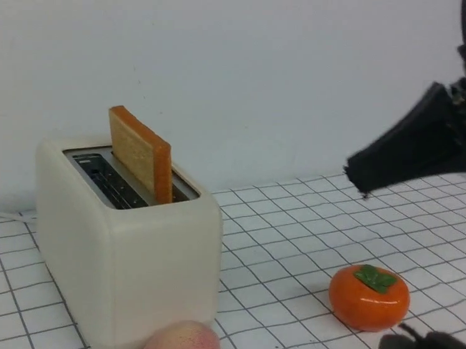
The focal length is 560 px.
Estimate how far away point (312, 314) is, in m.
0.657
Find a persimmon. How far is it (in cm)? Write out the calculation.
Position in the image: (368, 291)
Opposite edges: (329, 298), (409, 298)
Size in pixels = 409 - 329 = 80 px
Real size ≈ 8.5 cm
Depth = focal length * real size / size in pixels = 560 * 8.5 / 80 = 59.5 cm
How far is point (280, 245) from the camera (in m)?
0.788
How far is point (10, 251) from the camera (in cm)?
70.6
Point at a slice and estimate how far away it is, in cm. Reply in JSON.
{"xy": [140, 150], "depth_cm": 52.2}
